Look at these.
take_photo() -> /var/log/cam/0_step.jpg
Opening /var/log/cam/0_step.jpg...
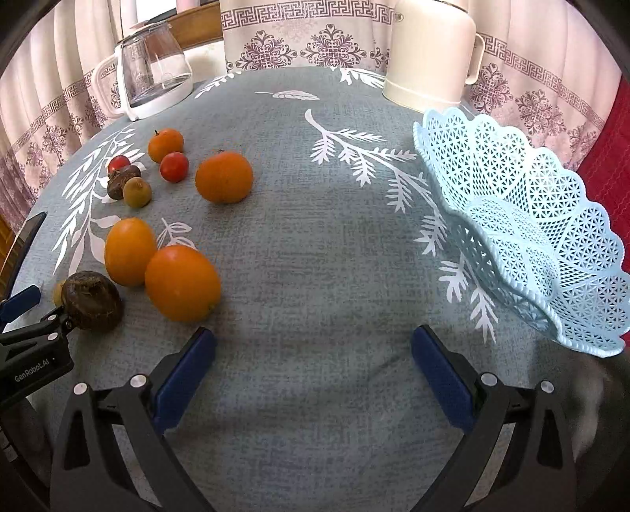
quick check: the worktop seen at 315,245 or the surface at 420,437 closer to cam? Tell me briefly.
Closer: the surface at 420,437
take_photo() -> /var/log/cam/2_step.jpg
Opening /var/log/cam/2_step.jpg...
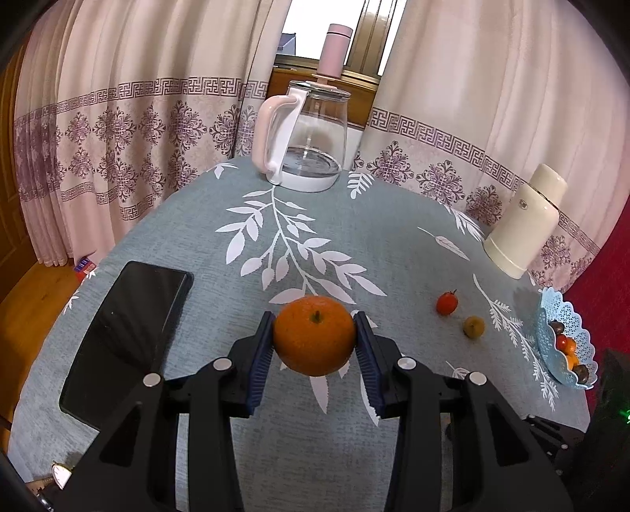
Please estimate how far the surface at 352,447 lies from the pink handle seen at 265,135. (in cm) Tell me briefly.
It's about 38.2 cm.
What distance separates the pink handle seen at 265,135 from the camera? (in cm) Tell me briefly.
About 32.1 cm.
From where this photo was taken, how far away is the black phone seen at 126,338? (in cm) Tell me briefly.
14.0 cm or so.
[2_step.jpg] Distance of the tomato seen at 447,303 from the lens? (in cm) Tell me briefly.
It's about 25.2 cm away.
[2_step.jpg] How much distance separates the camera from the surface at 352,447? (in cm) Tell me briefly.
Depth: 13.3 cm.
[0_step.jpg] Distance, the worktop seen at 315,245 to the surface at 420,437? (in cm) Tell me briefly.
Roughly 11.6 cm.
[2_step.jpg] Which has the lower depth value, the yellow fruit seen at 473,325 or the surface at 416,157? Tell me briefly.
The yellow fruit seen at 473,325 is closer.
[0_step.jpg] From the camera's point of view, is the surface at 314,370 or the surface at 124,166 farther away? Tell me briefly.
The surface at 124,166 is deeper.
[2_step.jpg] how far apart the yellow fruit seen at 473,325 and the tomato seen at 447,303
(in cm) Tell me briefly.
Straight line: 4.5 cm.
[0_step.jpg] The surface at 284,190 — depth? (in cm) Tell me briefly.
16.8 cm.
